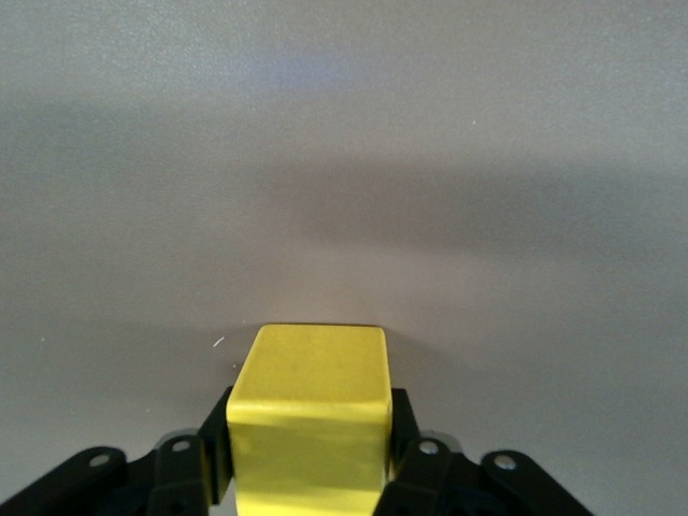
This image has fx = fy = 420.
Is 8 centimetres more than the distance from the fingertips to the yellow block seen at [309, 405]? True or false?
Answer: True.
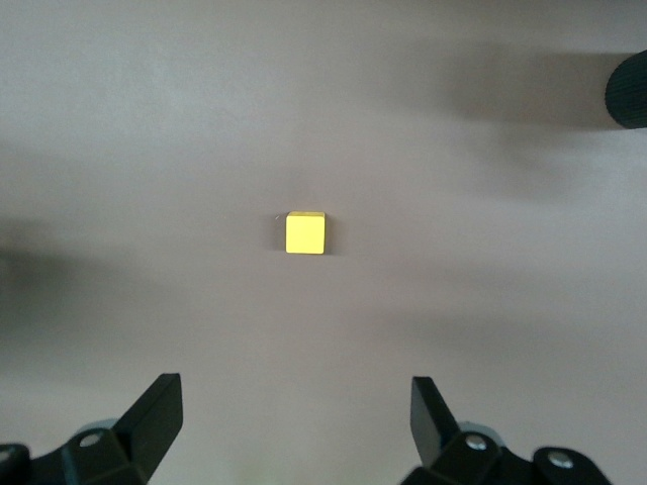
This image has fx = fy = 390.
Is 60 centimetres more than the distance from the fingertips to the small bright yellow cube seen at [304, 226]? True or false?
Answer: True.
